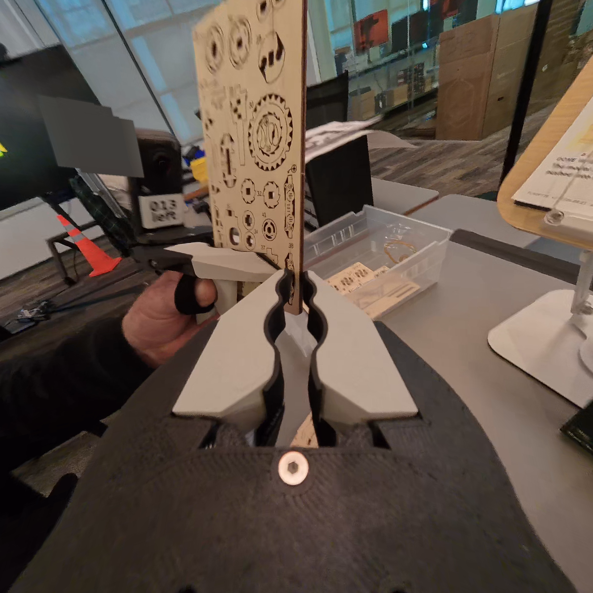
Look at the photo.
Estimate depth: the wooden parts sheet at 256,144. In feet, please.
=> 0.5
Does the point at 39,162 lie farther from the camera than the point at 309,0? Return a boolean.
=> false
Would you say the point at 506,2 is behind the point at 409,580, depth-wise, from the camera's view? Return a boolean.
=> true
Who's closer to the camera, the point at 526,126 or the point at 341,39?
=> point at 526,126
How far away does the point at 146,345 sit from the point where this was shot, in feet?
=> 0.8
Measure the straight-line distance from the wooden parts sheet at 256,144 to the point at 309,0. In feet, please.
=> 18.3
